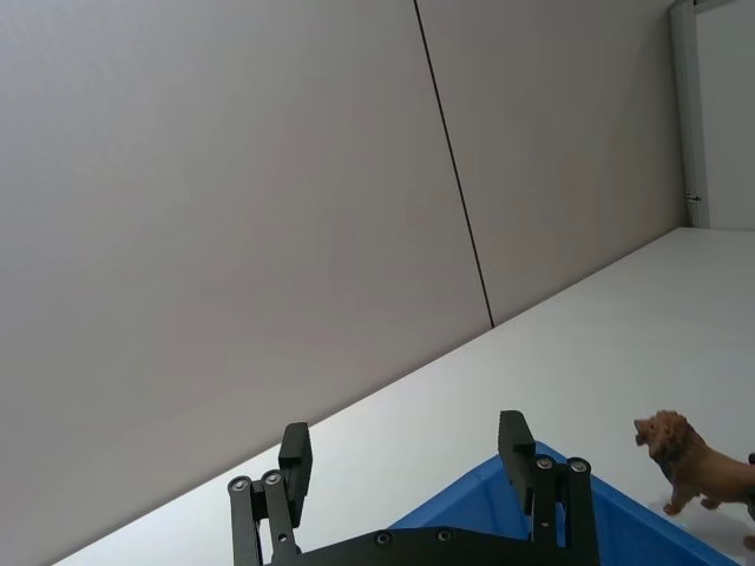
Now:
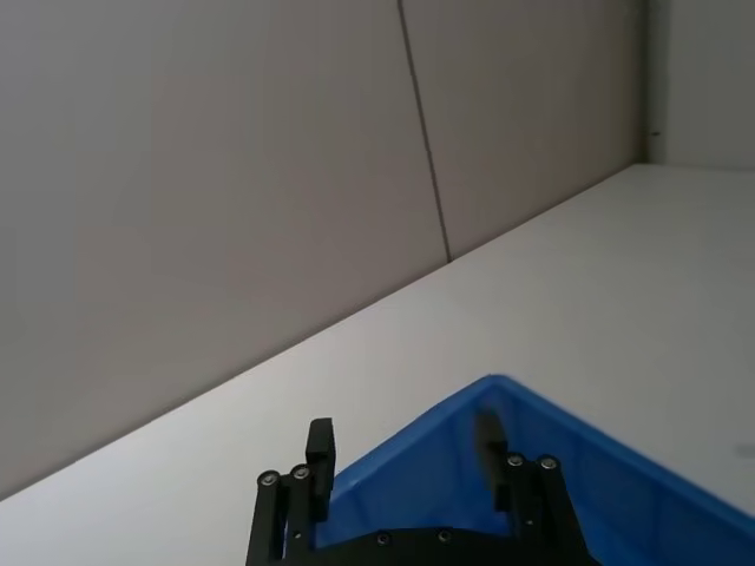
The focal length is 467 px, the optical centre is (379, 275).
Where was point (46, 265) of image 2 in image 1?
[132, 335]
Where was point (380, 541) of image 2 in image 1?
on the gripper
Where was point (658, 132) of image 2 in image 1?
[700, 197]
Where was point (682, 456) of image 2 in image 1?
[727, 533]
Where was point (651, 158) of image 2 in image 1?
[695, 222]
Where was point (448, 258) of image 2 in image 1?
[491, 324]
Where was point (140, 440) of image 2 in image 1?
[202, 496]
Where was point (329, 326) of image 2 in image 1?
[376, 390]
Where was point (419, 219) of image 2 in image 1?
[461, 288]
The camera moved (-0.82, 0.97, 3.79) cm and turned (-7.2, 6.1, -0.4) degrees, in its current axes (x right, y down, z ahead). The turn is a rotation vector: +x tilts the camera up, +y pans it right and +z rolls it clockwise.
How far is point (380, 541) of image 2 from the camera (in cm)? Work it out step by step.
Same point in image 1: it moves with the camera, so can't triangulate
Estimated depth: about 11.8 cm
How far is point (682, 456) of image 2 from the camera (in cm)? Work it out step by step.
Same point in image 1: (727, 533)
Lens distortion: small
Without the rotation = (727, 533) rotated by (7.2, -6.1, 0.4) degrees = (637, 449)
Disparity in x = 637 - 682 = -45 px
Pixels from centre = 637 - 379 = 258 px
Depth = (focal length * move right - pixels from centre * move ahead) / disparity = (467 * (-0.82) - 258 * 3.79) / (-45) = (-382.94 - 977.82) / (-45) = -1360.76 / (-45) = 30.2 cm
